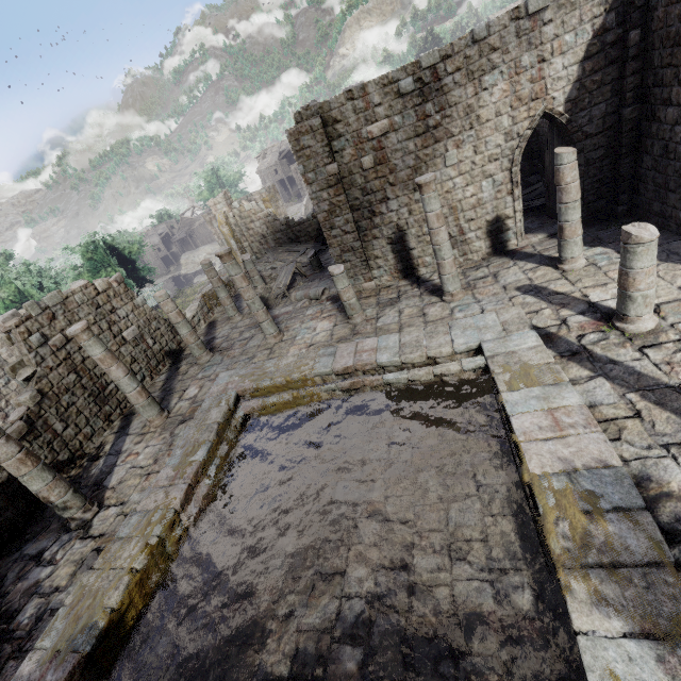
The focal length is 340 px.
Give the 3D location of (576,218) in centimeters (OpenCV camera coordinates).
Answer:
(649, -336, 938)

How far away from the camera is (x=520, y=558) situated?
499cm

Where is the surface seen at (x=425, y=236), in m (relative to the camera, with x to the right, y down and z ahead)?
(3.29, -4.03, 13.23)

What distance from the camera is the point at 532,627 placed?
4352 mm

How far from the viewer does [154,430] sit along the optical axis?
451 inches

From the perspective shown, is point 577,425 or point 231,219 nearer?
point 577,425

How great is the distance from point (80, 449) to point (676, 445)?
1552 centimetres

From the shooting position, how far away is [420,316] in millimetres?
11203

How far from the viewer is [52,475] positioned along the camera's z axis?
27.4 ft

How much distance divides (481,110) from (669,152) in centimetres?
520

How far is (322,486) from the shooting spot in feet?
24.2

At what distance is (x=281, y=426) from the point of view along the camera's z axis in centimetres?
958

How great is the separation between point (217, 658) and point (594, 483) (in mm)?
6344

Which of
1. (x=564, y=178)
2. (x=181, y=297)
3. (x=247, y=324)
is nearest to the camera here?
(x=564, y=178)

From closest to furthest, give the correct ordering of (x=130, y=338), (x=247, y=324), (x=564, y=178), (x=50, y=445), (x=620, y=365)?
1. (x=620, y=365)
2. (x=564, y=178)
3. (x=50, y=445)
4. (x=130, y=338)
5. (x=247, y=324)

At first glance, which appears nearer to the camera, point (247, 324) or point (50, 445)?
point (50, 445)

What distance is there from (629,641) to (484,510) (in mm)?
2239

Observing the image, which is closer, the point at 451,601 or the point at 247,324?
the point at 451,601

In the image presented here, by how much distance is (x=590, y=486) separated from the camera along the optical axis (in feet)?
16.0

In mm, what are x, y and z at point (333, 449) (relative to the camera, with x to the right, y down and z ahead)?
(-165, 2603, 8125)

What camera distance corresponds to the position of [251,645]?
17.5 ft

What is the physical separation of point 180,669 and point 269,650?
1.62 metres

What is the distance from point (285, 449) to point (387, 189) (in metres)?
9.65
